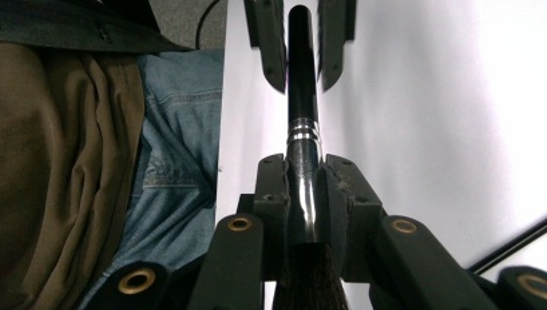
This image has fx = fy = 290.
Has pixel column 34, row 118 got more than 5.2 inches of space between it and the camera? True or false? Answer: true
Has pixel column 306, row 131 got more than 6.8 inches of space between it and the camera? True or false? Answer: false
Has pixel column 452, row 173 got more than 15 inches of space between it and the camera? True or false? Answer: false
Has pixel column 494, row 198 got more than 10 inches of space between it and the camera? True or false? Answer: false
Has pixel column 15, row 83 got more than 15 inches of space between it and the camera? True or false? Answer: false
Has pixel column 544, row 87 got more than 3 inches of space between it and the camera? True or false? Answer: true
